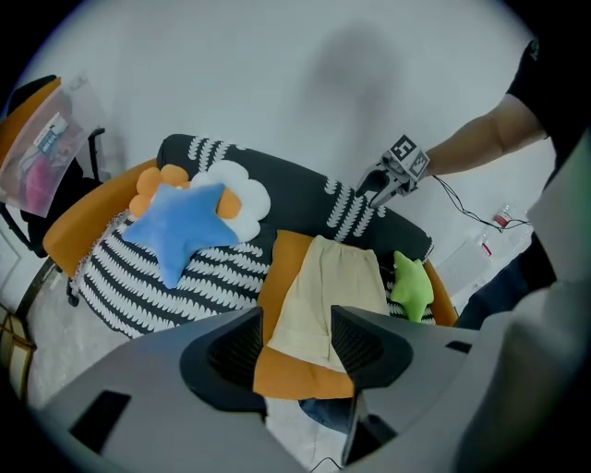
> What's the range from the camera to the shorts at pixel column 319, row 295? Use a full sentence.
The depth of the shorts at pixel column 319, row 295 is 311 millimeters.
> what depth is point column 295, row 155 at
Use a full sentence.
The camera sees point column 295, row 155 at a depth of 527 millimeters.
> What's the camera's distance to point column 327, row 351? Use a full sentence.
From the viewpoint of this photo, point column 327, row 351 is 220 millimeters away.
